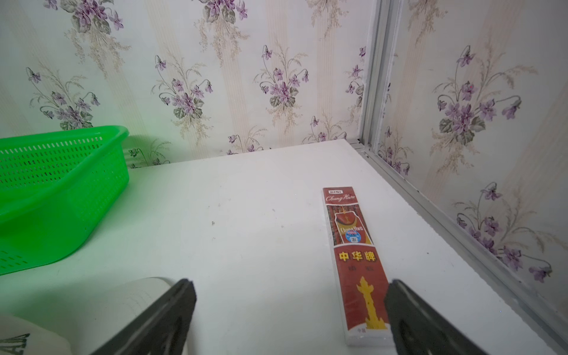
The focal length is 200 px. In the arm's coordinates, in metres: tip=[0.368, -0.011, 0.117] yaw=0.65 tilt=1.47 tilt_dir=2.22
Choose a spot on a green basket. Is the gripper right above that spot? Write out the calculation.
Green basket: at (54, 206)
Going straight down, the gripper lands: below the picture
Error right in the picture ≈ -0.273 m
Error up in the picture ≈ 0.122 m
Picture right, in the arm's axes = (cos(yaw), sin(yaw)) = (cos(0.65), sin(0.65)) = (0.796, 0.605)
Picture up, in the arm's axes = (-sin(yaw), cos(yaw)) = (-0.605, 0.796)
Move = error right × picture right + error up × picture up = -0.273 × (0.796, 0.605) + 0.122 × (-0.605, 0.796) = (-0.291, -0.068) m
Goal = tip + move = (0.368, -0.011) + (-0.291, -0.068) = (0.077, -0.079) m
Distance to move = √((-0.291)² + (-0.068)²) = 0.299 m
Lined up (within 0.02 m)? 0.299 ≥ 0.02, so no
